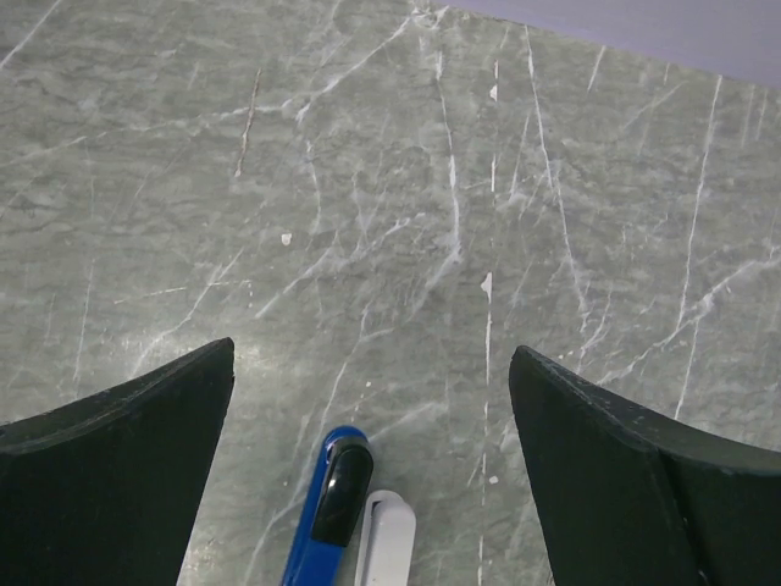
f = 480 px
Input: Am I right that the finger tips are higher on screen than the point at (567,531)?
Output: yes
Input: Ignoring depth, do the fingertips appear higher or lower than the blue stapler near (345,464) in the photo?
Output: higher
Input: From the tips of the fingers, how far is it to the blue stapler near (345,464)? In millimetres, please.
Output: 181 mm
